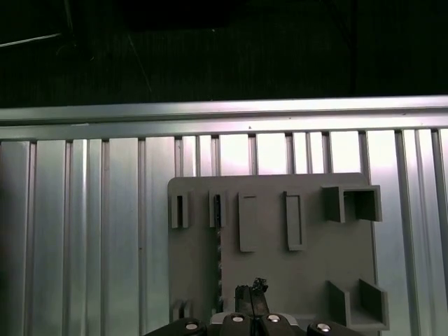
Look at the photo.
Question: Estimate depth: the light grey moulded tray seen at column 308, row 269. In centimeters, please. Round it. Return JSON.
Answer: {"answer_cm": 28}

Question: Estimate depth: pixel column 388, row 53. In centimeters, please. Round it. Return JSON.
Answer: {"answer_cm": 109}

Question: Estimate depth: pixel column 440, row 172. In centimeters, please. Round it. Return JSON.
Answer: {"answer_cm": 29}

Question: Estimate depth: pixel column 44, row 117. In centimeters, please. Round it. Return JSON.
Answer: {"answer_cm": 29}

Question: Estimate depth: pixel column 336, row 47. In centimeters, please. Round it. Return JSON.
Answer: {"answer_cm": 109}

